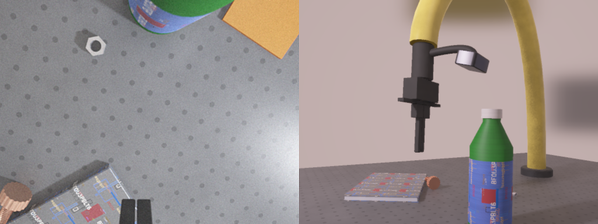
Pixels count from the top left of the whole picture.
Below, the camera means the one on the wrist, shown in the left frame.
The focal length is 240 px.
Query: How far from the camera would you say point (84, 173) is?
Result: About 25.5cm.
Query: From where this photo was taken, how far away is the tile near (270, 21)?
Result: About 23.4cm.
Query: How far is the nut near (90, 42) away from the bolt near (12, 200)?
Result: About 16.8cm.
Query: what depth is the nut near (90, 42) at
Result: About 21.8cm.
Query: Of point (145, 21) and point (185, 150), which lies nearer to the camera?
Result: Point (145, 21).
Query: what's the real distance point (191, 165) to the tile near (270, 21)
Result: About 16.4cm.
